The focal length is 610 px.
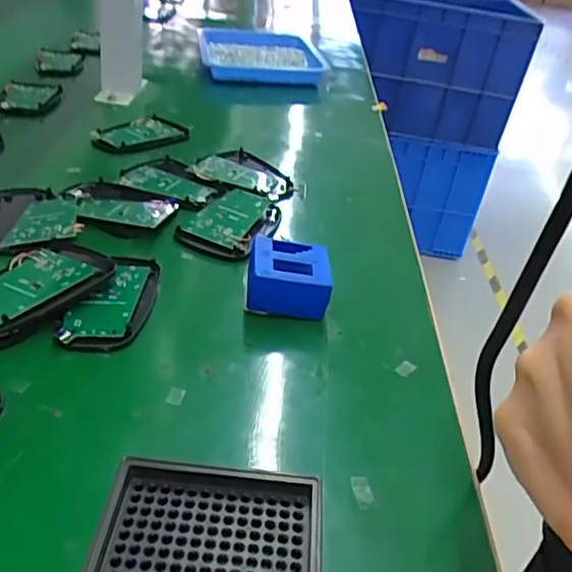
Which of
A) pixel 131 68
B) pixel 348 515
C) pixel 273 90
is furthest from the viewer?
pixel 273 90

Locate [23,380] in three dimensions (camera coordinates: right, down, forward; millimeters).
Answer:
(-144, 52, 335)

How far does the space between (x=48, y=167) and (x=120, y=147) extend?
7.0cm

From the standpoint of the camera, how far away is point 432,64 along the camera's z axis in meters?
1.491

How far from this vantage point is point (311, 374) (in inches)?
14.16

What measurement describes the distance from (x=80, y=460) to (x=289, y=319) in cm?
16.0

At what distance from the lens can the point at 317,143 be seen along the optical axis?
64.1 centimetres

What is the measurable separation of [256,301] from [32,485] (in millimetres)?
172

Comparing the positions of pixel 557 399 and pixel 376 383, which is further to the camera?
pixel 376 383

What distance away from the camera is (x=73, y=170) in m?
0.548

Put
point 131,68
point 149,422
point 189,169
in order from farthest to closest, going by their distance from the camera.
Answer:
1. point 131,68
2. point 189,169
3. point 149,422

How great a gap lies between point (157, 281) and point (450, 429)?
0.217 m

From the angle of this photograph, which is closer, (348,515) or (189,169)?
(348,515)

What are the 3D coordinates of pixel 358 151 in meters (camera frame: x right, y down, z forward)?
(0.078, -0.145, 0.655)

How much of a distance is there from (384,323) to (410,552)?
0.166 m

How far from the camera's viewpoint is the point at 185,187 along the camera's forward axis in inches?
20.89

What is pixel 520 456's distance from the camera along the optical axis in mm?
172

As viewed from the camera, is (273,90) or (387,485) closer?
(387,485)

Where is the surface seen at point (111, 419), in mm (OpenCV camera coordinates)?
(-92, 71, 322)

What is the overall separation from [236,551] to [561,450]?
147 mm

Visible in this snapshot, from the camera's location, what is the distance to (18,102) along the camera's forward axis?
2.205 feet

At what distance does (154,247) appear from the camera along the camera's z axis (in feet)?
1.479

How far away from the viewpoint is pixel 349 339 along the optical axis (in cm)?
39.5
